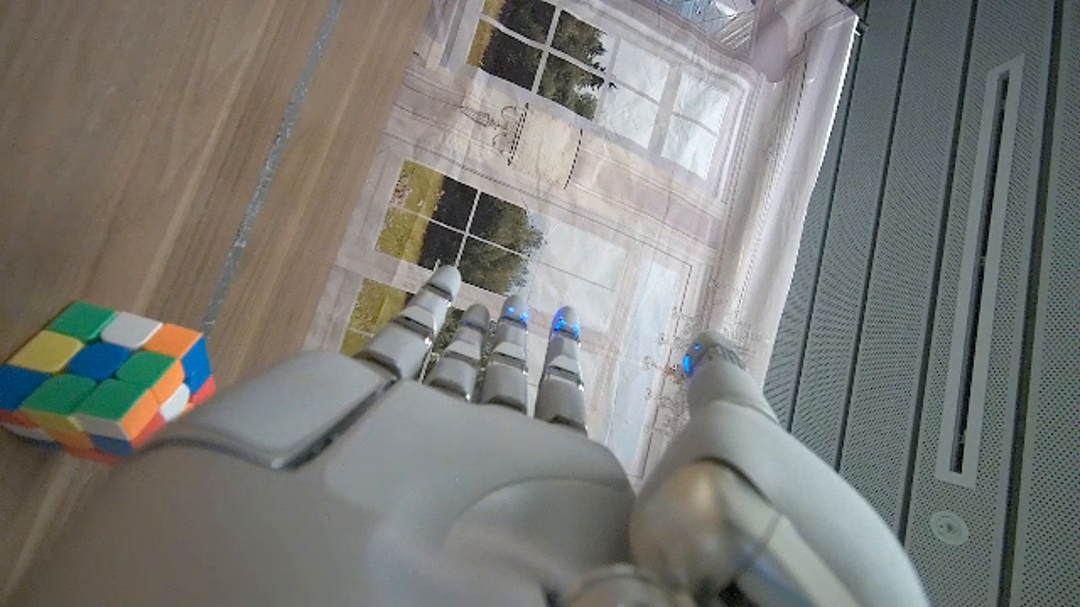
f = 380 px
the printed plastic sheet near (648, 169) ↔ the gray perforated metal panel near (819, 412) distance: 1.204 m
